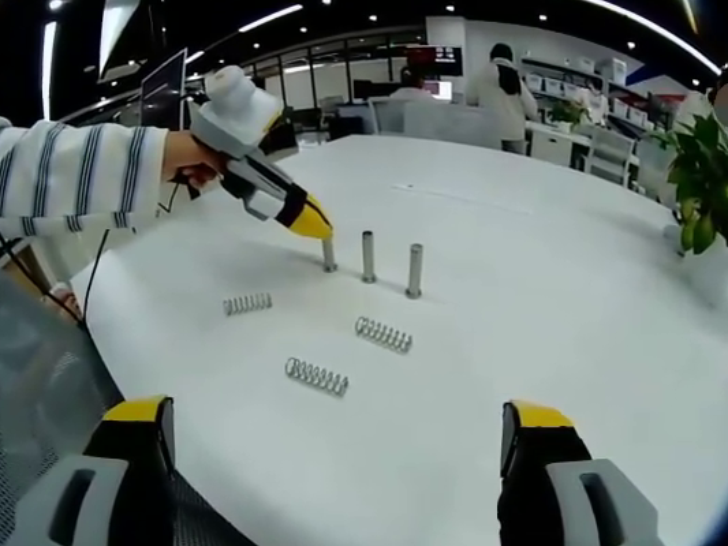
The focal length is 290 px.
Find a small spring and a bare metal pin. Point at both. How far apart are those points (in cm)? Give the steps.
Small spring: pixel (368, 328), depth ≈ 25.9 cm
Bare metal pin: pixel (368, 279), depth ≈ 32.1 cm
Offset in the image plane ≈ 4.5 cm
Depth offset = 32.1 − 25.9 = 6.2 cm
Distance = √(offset in the image plane² + depth offset²) = √(4.5² + 6.2²) = 7.7 cm
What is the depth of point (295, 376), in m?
0.23
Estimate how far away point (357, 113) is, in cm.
415.2
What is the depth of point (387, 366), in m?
0.23
